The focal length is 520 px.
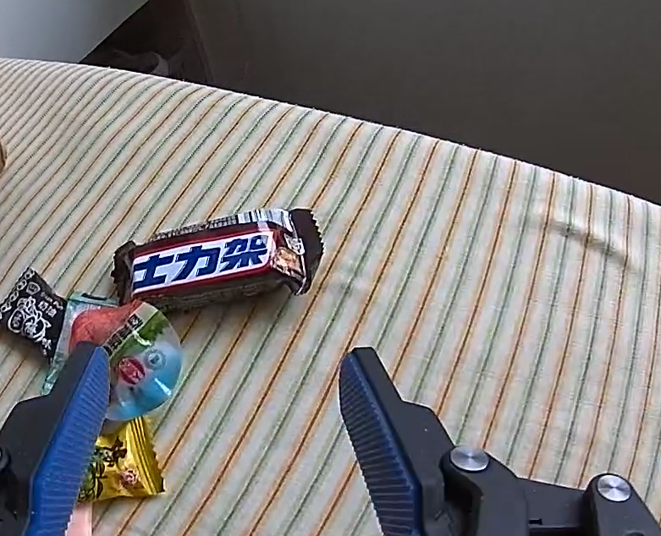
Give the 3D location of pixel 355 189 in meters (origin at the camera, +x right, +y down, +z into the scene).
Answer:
(0.011, -0.033, 0.218)

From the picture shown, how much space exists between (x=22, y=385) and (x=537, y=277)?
203 mm

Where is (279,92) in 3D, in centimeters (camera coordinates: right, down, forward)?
(-7.2, -26.6, 76.1)

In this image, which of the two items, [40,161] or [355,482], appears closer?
[355,482]

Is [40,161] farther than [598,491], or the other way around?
[40,161]

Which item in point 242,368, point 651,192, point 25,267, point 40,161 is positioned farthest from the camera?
point 651,192

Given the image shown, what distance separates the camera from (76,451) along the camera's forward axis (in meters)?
0.080

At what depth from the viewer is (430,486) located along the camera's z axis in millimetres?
76

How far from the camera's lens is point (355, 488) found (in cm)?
15.5

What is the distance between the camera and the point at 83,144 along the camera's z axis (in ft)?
0.800

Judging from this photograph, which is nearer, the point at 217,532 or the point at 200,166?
the point at 217,532

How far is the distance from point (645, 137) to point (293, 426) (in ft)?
1.975

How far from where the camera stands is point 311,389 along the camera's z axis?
174 mm

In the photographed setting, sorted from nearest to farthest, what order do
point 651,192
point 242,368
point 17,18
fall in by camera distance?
point 242,368 → point 17,18 → point 651,192

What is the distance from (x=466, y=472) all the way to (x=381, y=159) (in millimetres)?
169

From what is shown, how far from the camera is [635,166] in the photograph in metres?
0.594

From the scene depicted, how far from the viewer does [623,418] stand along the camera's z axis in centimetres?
15.8

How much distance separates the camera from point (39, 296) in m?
0.187

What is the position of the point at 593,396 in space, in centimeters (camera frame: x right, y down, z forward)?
(9.4, 4.6, 16.4)

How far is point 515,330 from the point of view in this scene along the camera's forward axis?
180mm

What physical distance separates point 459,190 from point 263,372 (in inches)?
4.30

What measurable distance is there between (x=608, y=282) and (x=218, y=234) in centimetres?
15.3

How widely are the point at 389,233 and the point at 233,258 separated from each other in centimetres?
6.3
